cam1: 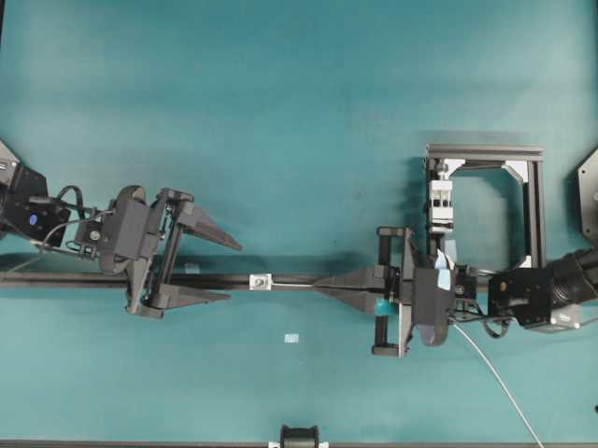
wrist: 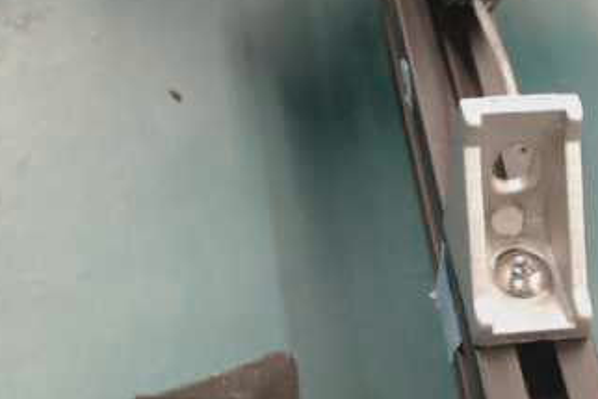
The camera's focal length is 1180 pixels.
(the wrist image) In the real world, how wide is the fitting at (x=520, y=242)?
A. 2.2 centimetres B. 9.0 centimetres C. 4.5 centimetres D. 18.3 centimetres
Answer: A.
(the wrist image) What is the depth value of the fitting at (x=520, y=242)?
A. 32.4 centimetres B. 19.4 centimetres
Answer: B.
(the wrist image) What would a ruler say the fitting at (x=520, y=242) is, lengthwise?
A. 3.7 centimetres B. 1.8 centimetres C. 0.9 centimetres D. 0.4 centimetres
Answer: A.
